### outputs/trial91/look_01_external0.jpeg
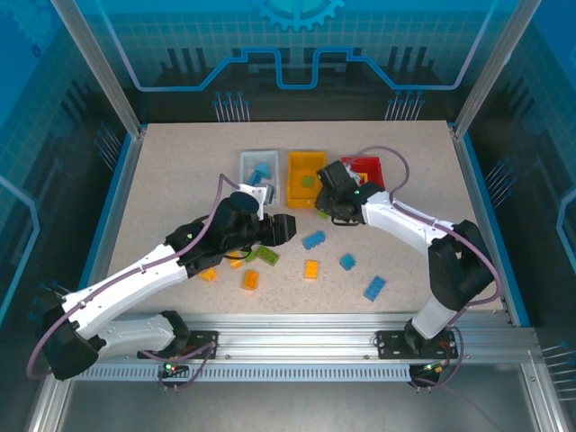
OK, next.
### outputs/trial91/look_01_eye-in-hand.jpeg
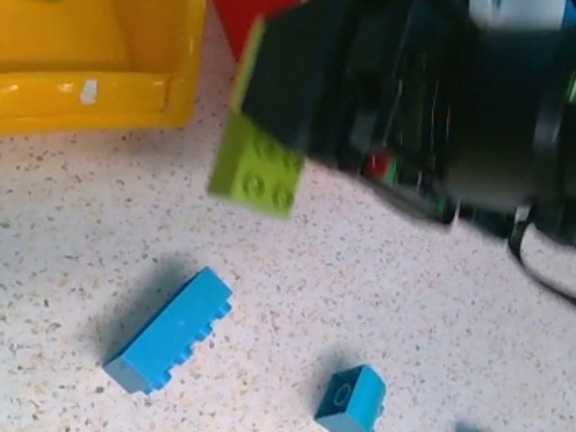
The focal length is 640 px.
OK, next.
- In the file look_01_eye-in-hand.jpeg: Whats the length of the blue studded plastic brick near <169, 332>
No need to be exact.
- roughly 7 centimetres
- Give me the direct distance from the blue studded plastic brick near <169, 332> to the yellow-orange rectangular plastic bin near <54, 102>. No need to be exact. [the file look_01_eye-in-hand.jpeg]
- roughly 12 centimetres
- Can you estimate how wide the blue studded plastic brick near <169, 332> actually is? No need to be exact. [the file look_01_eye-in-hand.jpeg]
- roughly 2 centimetres
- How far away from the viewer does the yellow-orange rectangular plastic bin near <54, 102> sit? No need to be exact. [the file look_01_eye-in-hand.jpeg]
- roughly 29 centimetres
